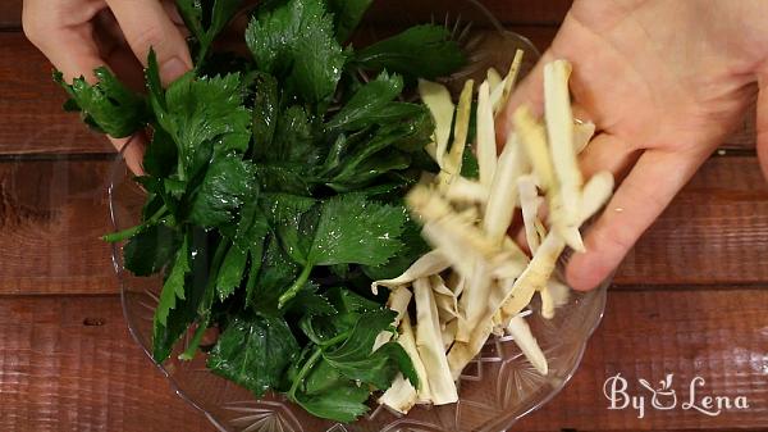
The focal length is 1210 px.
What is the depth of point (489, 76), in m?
0.561
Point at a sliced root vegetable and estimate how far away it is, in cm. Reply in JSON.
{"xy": [562, 151], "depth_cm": 51.8}
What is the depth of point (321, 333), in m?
0.524
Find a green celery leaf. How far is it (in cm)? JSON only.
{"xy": [415, 53], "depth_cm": 54.3}
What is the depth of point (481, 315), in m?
0.536
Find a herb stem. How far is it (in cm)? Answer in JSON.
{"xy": [305, 372], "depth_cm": 52.3}
